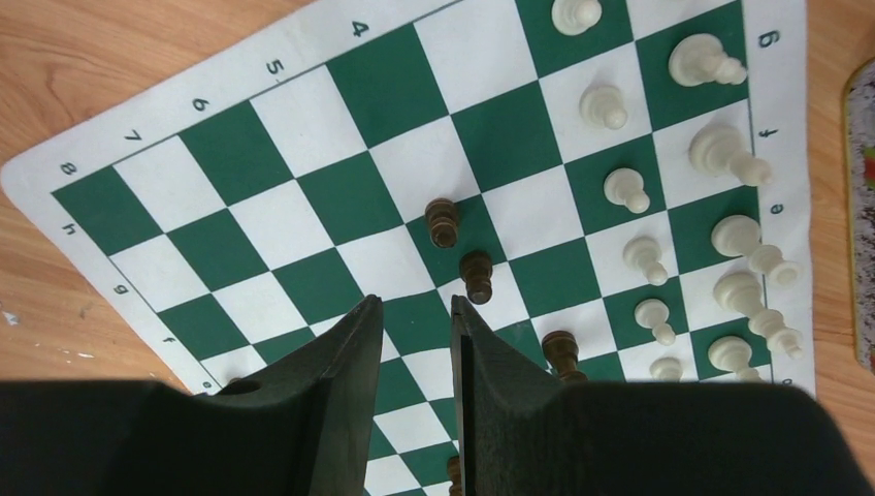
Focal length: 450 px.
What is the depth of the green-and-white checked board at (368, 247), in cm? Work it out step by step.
Actual size ≈ 35.6 cm
Edge pixels: (66, 253), (807, 239)
Size in the image = √((807 - 66)² + (253 - 239)²) = 741 px
Depth = focal length × actual size / size in the image = 450 × 35.6 / 741 = 21.6 cm
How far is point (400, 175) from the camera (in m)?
0.194
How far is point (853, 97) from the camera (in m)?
0.170
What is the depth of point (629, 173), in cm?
18.6
